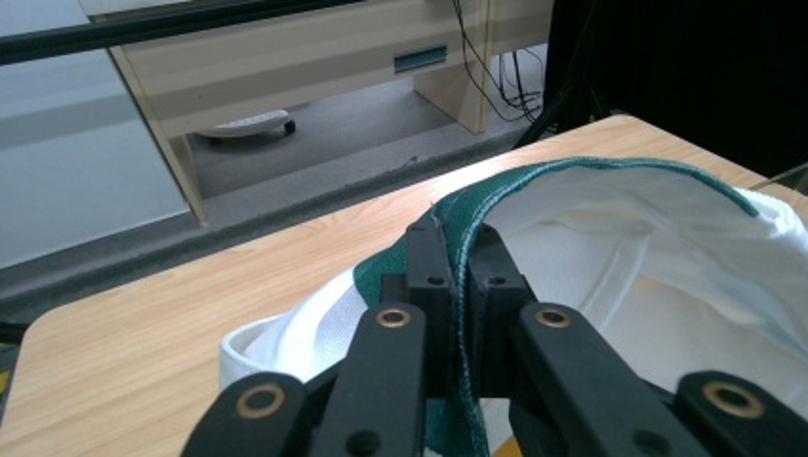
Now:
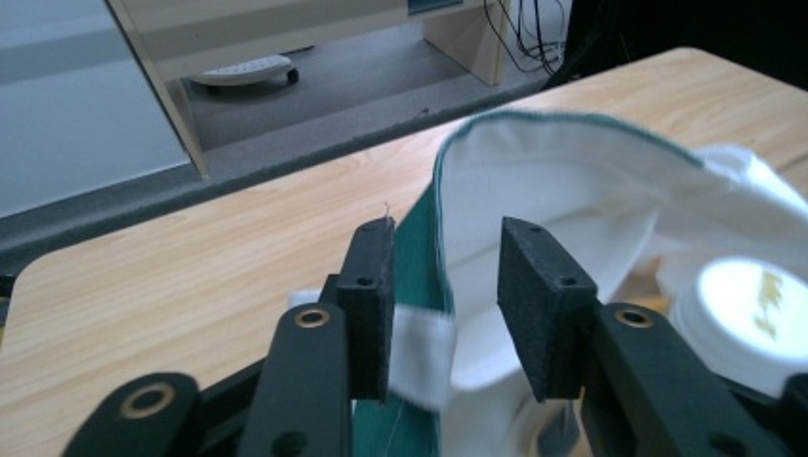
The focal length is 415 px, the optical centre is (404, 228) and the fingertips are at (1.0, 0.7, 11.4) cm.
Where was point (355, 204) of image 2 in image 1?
[319, 262]
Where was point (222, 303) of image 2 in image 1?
[197, 351]
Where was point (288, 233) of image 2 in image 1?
[259, 289]
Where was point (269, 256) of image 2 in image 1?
[241, 309]
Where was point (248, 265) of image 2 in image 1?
[222, 318]
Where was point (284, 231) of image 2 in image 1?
[256, 287]
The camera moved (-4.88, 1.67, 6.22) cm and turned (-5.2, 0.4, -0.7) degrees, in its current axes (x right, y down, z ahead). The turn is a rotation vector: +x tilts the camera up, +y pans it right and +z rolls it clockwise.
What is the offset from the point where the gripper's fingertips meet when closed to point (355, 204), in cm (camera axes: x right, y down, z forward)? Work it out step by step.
Same point in image 1: (319, 262)
Lens distortion: small
Corrected for the turn = (319, 262) rotated by (5.2, -0.4, 0.7) degrees = (316, 223)
Shift in x = 316 - 355 = -39 px
Pixels from centre = 316 - 404 = -88 px
Depth = (focal length · move right - pixels from centre · move ahead) / shift = (415 · (-4.88) - (-88) · 6.22) / (-39) = (-2025.2 - (-547.36)) / (-39) = -1477.84 / (-39) = 37.9 cm
Right of the camera = (x - centre x) · depth / focal length = (355 - 404) · 37.9 / 415 = -4.5 cm
Down from the camera = (y - centre y) · depth / focal length = (204 - 228) · 37.9 / 415 = -2.2 cm
From the fingertips = (right, down, depth) - fingertips = (-4.5, -2.2, 37.9) - (1.0, 0.7, 11.4) = (-5.5, -2.9, 26.5) cm
If I closed now, would that point be between the fingertips? no
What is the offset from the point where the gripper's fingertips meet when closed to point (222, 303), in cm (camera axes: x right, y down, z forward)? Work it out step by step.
Same point in image 1: (197, 351)
Lens distortion: small
Corrected for the turn = (197, 351) rotated by (5.2, -0.4, 0.7) degrees = (197, 309)
Shift in x = 197 - 222 = -25 px
Pixels from centre = 197 - 404 = -207 px
Depth = (focal length · move right - pixels from centre · move ahead) / shift = (415 · (-4.88) - (-207) · 6.22) / (-25) = (-2025.2 - (-1287.54)) / (-25) = -737.66 / (-25) = 29.5 cm
Right of the camera = (x - centre x) · depth / focal length = (222 - 404) · 29.5 / 415 = -12.9 cm
Down from the camera = (y - centre y) · depth / focal length = (303 - 228) · 29.5 / 415 = 5.3 cm
From the fingertips = (right, down, depth) - fingertips = (-12.9, 5.3, 29.5) - (1.0, 0.7, 11.4) = (-13.9, 4.6, 18.1) cm
If I closed now, would that point be between the fingertips? no
